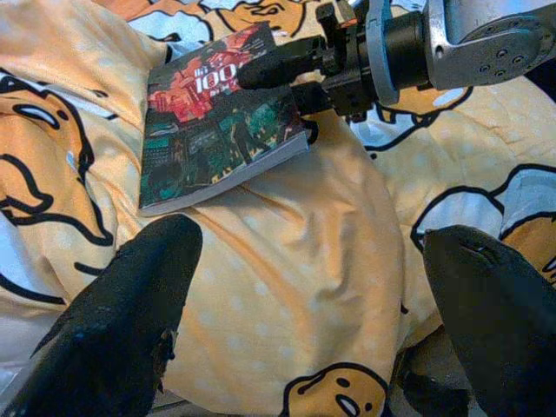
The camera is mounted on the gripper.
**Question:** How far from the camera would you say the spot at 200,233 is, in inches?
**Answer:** The camera is 4 inches from the spot at 200,233.

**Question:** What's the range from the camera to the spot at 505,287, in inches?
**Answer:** I'd say 3 inches.

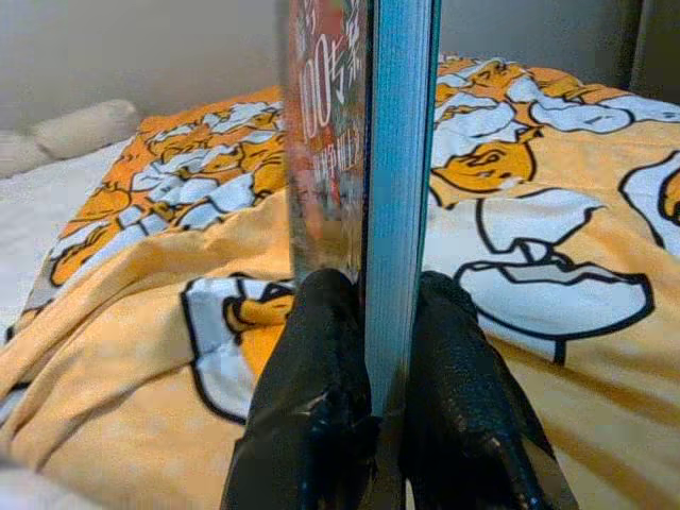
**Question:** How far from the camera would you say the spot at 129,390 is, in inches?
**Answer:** The camera is 12 inches from the spot at 129,390.

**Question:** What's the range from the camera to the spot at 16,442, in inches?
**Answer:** I'd say 12 inches.

